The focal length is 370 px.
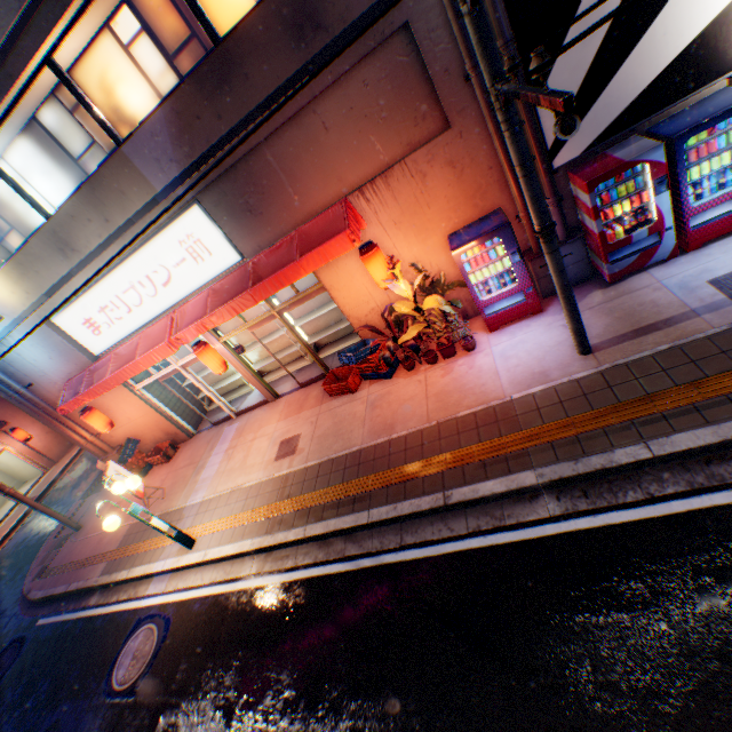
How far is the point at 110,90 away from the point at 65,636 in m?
12.3

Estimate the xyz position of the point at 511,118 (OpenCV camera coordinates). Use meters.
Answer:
(1.68, -2.85, 4.21)

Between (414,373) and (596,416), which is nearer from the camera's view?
(596,416)

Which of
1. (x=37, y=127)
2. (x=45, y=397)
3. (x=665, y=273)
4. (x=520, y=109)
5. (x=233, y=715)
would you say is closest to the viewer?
(x=233, y=715)

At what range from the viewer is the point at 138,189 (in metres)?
7.54

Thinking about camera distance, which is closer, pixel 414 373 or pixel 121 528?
pixel 414 373

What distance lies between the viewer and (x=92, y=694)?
701 centimetres

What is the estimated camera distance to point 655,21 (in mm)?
5215

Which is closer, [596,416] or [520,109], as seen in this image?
[596,416]

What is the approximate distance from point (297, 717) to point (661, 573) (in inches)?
187

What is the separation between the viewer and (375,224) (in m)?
7.54

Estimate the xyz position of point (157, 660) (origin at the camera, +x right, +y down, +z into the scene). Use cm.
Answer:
(-384, 542, 674)

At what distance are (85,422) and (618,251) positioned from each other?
15988 millimetres

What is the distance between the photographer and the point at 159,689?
6.26 meters

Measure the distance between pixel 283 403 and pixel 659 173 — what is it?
9661mm

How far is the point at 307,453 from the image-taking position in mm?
8422

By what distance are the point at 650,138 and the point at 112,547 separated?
15.3 m

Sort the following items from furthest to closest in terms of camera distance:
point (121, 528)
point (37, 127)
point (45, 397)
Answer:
point (45, 397) > point (121, 528) > point (37, 127)

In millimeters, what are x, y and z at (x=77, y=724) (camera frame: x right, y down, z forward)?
(-5277, 6552, 6688)

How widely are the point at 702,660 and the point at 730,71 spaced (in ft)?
25.5

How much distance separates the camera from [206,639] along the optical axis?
255 inches

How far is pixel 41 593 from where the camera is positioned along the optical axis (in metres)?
10.6

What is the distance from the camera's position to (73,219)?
806 centimetres
